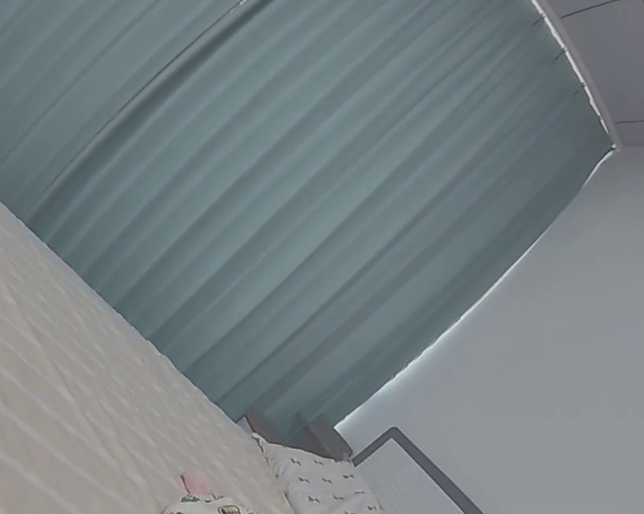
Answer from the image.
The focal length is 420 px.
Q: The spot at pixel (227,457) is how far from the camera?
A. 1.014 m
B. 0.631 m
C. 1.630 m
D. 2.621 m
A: A. 1.014 m
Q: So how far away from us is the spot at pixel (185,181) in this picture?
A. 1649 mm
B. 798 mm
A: A. 1649 mm
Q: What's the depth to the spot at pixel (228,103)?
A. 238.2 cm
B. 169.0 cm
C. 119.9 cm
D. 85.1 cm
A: B. 169.0 cm
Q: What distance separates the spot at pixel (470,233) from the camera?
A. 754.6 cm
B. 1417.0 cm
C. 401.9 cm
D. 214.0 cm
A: D. 214.0 cm
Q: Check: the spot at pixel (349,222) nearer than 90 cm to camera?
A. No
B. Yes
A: A. No
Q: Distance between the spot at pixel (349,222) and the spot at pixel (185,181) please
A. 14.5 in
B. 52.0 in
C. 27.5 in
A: C. 27.5 in
